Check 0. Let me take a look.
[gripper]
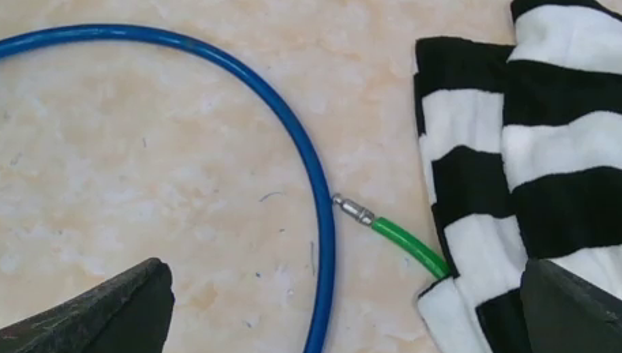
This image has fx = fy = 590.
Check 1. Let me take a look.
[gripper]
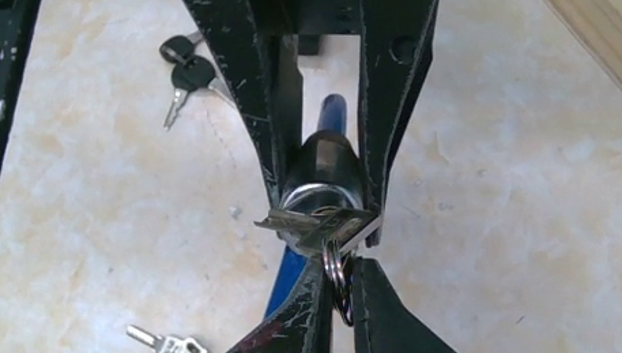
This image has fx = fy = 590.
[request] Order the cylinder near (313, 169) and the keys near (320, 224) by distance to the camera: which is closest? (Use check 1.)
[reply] the keys
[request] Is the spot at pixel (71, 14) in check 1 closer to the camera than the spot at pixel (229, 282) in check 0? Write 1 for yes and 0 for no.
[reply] 0
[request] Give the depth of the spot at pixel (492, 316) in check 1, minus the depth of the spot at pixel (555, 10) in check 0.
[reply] -6.8cm
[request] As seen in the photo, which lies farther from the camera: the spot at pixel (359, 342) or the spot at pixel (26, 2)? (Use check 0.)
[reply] the spot at pixel (26, 2)
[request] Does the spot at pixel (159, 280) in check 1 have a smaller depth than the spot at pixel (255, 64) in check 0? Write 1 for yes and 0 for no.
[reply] 1
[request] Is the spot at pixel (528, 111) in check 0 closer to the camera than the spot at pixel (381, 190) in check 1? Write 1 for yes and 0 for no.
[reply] 0
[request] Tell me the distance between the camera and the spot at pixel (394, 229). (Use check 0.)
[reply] 41.0cm
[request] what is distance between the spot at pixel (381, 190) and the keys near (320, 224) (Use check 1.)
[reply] 5.1cm
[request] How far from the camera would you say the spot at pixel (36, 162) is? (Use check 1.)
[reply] 43.0cm
